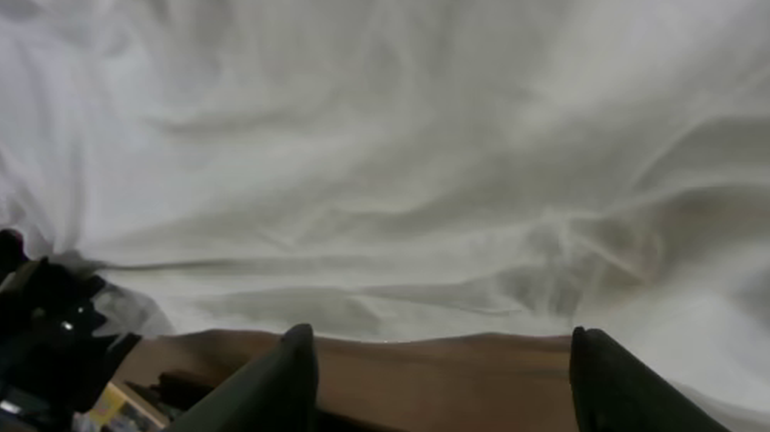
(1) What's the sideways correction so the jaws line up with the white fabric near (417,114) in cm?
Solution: Left 1.0 cm
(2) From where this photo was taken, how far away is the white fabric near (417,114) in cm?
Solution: Approx. 13.4 cm
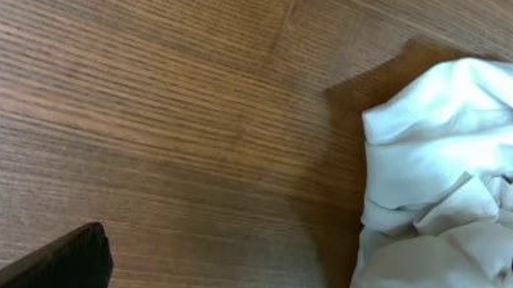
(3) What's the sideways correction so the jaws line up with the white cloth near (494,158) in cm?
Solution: Right 9.6 cm
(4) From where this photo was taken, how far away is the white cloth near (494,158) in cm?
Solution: Approx. 22.4 cm
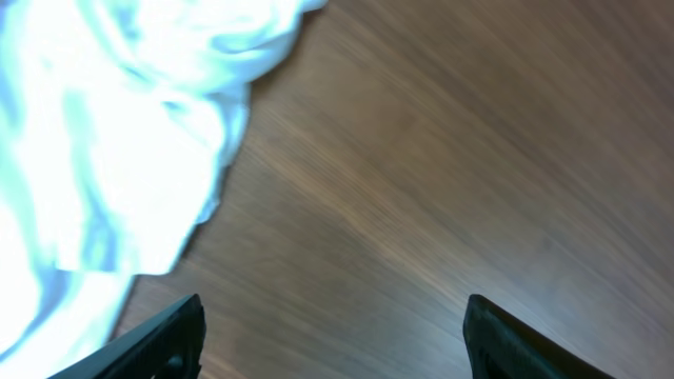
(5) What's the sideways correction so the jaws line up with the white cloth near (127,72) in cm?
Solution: Left 10.5 cm
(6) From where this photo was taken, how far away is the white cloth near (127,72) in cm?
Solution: Approx. 17.0 cm
